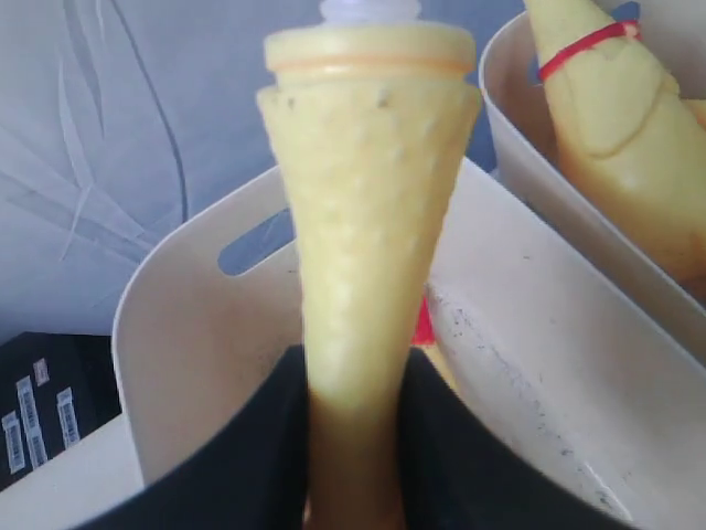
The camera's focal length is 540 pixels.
What's the distance from my viewpoint to the spot at [171, 426], in m?
Answer: roughly 0.225 m
Give the 3D distance separating the spot at [449, 510] and the spot at [549, 361]. Answer in m.
Answer: roughly 0.232 m
Distance between the spot at [372, 96] and the spot at [306, 475] please
Answer in m.
Answer: roughly 0.072 m
Measure how far the spot at [193, 385] and the spot at [171, 426] are from each other. Answer in m.
Answer: roughly 0.033 m
Camera distance of the spot at [372, 96], in m?
Answer: roughly 0.080 m
From the camera's point of view, is the spot at [306, 475] or the spot at [449, 510] farther away?
Answer: the spot at [306, 475]
Nearer to camera: the spot at [549, 361], or the spot at [445, 66]?
Answer: the spot at [445, 66]
